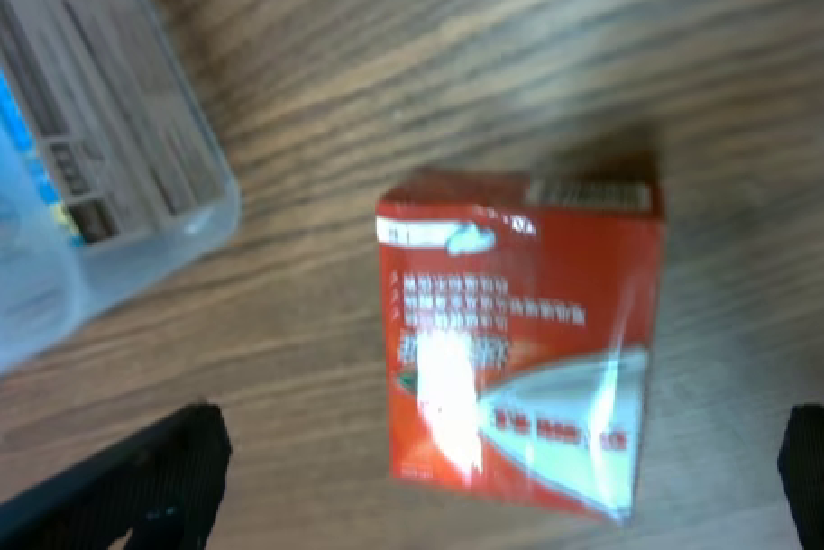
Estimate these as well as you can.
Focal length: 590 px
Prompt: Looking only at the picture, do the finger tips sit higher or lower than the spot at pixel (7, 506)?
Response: Higher.

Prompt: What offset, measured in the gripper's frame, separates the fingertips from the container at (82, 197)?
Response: Left by 93 mm, then up by 23 mm, then forward by 48 mm.

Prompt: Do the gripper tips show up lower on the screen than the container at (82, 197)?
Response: Yes.

